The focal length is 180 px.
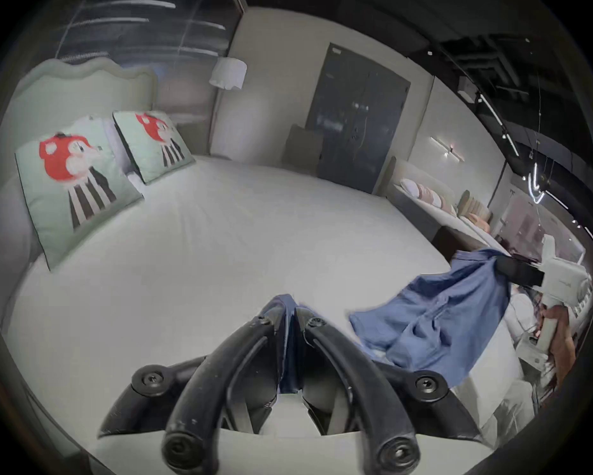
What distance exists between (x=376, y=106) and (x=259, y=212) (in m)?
2.836

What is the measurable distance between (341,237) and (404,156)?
9.886 feet

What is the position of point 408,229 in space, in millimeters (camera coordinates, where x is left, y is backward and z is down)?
(-659, -940, -45)

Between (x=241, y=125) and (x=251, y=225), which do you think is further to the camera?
(x=241, y=125)

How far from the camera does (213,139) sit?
7.283 feet

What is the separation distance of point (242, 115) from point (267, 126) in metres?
0.398

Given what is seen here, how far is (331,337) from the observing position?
7.5 centimetres

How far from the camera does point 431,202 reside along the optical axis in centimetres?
242.2

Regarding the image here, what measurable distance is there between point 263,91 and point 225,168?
75.54 inches

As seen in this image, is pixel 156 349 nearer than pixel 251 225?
Yes

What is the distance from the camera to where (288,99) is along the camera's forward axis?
2.065 meters

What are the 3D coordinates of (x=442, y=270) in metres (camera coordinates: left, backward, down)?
(-0.670, -0.645, 0.155)

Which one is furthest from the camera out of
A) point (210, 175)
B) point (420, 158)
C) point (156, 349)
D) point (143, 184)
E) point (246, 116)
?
point (420, 158)

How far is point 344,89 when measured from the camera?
2011 millimetres

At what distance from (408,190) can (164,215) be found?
2975 millimetres

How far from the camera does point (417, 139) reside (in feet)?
7.915

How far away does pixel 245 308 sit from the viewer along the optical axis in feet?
1.018

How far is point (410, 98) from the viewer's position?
201.8 centimetres

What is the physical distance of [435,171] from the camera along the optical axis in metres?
2.749

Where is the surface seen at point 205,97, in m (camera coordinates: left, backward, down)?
(1.147, -1.643, -1.768)

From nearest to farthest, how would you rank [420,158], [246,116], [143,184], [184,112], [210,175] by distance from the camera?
[143,184] < [210,175] < [184,112] < [246,116] < [420,158]

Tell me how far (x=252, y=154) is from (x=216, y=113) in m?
0.843

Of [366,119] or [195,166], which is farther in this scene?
[366,119]
